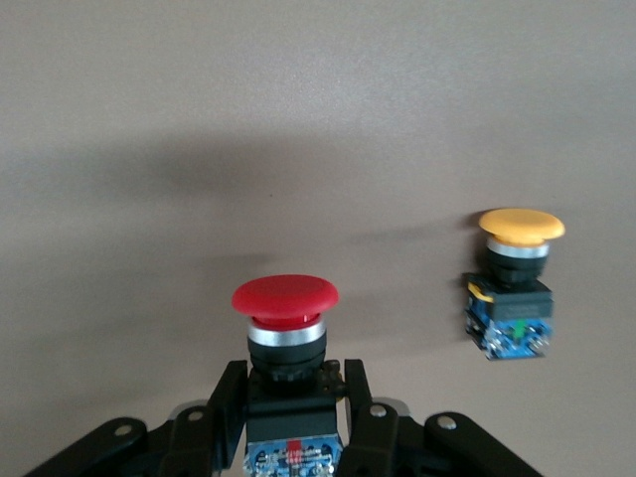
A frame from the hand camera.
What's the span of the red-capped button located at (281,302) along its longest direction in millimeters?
Best guess, 38 millimetres.
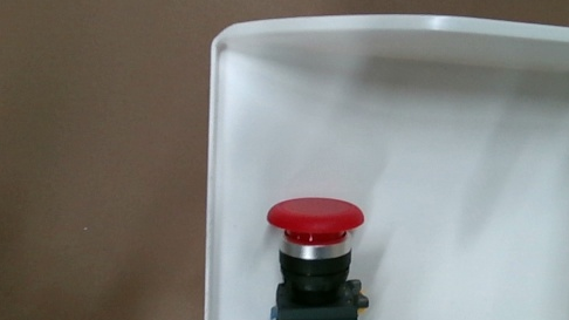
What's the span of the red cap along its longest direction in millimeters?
Best guess, 41 millimetres.
